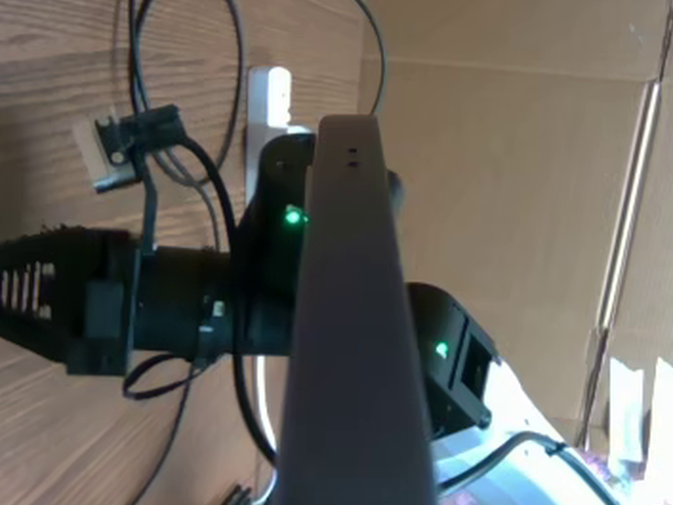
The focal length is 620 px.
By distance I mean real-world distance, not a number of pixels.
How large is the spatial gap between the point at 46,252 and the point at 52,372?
152 millimetres

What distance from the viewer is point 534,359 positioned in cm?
101.8

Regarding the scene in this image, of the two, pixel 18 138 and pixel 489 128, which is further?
pixel 489 128

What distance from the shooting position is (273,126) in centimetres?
63.7

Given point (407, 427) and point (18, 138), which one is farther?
point (18, 138)

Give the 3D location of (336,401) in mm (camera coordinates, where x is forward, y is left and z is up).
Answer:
(76, 0, -18)

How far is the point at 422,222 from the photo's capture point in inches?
40.51

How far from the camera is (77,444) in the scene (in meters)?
0.451

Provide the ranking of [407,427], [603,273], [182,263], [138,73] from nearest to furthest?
[407,427] < [182,263] < [138,73] < [603,273]

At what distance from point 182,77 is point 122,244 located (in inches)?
10.47

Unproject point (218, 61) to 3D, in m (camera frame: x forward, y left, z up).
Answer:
(0.571, 0.106, 0.172)

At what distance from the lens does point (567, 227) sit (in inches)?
37.80

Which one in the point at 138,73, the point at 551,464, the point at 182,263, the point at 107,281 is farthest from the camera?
the point at 138,73

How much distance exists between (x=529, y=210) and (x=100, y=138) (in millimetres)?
784

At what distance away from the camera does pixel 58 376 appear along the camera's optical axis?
423 mm

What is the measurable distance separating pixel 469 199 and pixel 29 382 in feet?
2.446

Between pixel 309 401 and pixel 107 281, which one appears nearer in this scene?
pixel 309 401

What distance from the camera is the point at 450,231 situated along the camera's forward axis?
1018mm

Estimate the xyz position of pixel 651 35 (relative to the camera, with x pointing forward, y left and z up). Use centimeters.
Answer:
(87.8, -45.2, 31.1)

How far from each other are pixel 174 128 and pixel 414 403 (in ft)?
0.895

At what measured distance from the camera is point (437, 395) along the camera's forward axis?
12.38 inches

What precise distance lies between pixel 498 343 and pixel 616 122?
0.394 meters

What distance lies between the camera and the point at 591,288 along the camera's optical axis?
0.967 m
